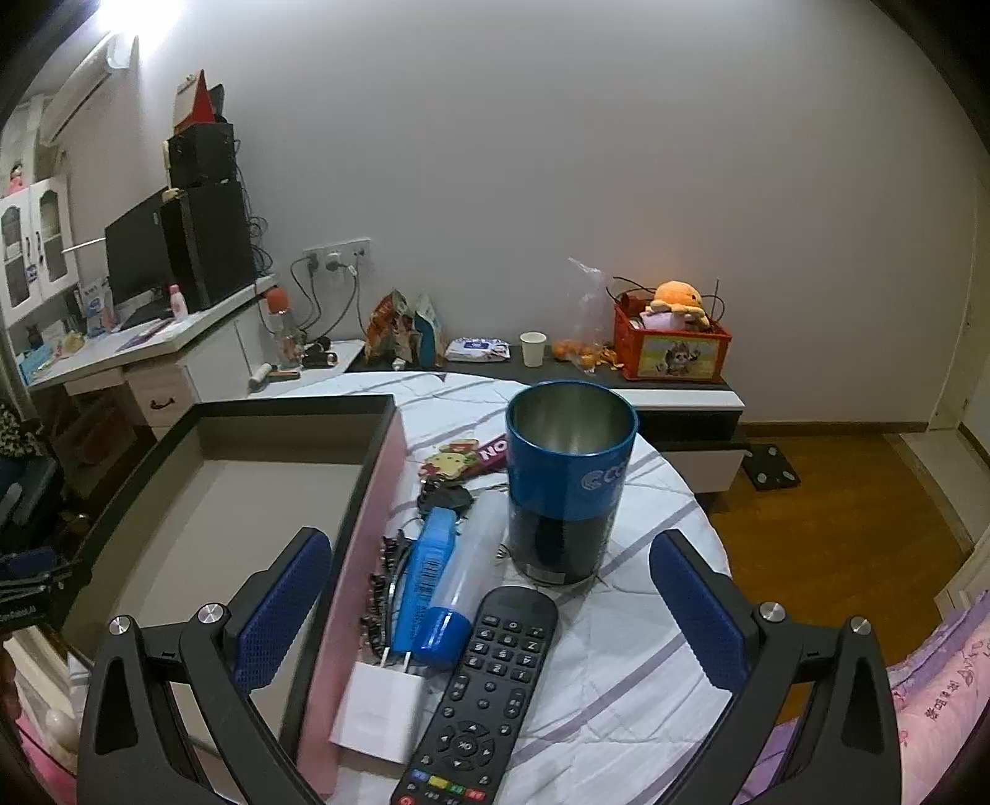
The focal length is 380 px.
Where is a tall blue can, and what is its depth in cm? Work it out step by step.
Pixel: (568, 431)
Edges: (509, 482), (622, 482)
Size in pixels = 622 - 509 = 113 px
Physical size ~ 5.7 cm
Depth = focal length * physical size / size in pixels = 380 * 5.7 / 113 = 19.2 cm
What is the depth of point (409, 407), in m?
0.390
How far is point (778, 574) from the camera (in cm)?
86.2
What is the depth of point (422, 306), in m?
1.086
